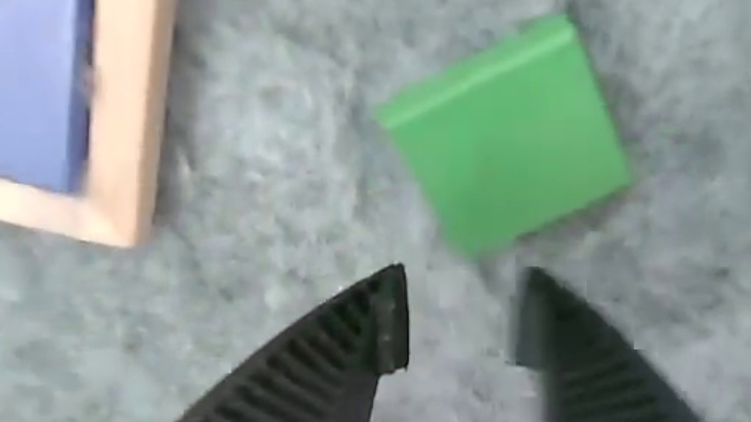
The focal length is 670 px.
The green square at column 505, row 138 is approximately 4 centimeters in width.
